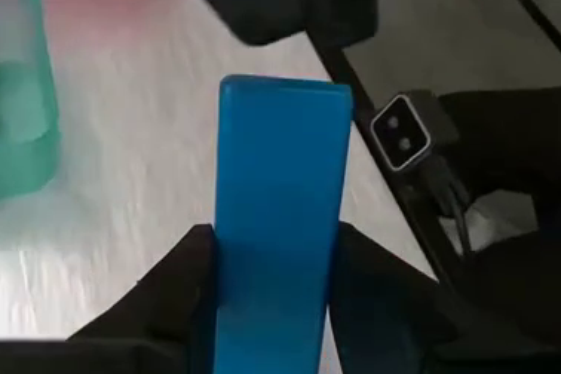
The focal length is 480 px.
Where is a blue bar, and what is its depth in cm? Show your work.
Location: (285, 123)
Opposite edges: (217, 240), (331, 251)
Apparent size = √((331 - 217)² + (251 - 240)²) = 115 px
True size ≈ 2.1 cm
Depth = focal length · true size / apparent size = 480 · 2.1 / 115 = 8.8 cm
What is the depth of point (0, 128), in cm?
31.6
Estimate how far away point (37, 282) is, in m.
0.27
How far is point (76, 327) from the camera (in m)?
0.27
